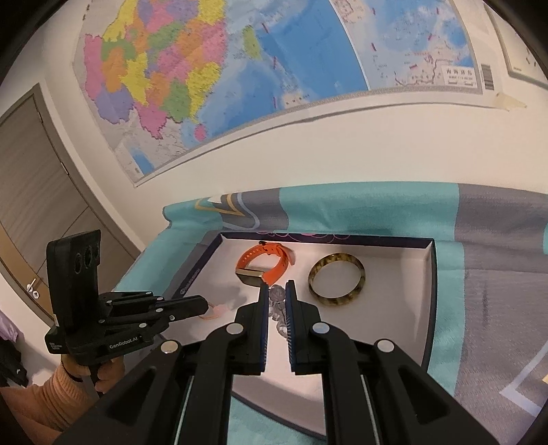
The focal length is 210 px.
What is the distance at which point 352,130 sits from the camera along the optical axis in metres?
0.210

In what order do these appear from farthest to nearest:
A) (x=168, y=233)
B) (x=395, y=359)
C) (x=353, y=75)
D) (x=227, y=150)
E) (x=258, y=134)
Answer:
(x=168, y=233) > (x=227, y=150) > (x=258, y=134) > (x=353, y=75) > (x=395, y=359)

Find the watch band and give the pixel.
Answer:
[267, 263]

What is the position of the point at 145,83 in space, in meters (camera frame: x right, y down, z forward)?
(-0.254, -0.300, 0.267)

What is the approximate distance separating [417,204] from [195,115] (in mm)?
356

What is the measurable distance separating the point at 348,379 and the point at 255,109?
294 mm

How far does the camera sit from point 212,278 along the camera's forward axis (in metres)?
0.293

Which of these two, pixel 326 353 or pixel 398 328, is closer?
pixel 326 353

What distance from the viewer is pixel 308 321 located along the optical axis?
85mm

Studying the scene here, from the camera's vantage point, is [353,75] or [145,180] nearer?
[353,75]

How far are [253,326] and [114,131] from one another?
2.291ft

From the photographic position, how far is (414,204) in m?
0.209

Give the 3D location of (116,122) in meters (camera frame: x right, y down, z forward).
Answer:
(-0.453, -0.326, 0.401)

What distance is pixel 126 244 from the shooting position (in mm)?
1208

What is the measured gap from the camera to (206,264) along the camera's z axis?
30.9cm

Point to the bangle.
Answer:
[337,279]

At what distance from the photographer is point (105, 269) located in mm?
1063

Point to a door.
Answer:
(34, 191)

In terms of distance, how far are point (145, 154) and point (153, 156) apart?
40 millimetres

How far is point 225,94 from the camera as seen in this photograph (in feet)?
0.796
